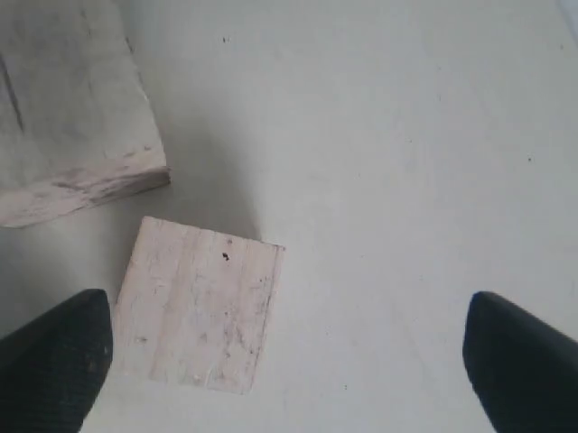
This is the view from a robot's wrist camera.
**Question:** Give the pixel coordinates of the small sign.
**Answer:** No small sign in this image

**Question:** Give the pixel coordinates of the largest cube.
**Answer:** x=68, y=108

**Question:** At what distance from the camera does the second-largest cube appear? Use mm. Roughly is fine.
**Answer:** ~163 mm

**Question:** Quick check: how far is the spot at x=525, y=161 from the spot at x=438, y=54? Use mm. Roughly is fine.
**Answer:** ~87 mm

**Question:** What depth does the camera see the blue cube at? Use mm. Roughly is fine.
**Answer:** No blue cube in view

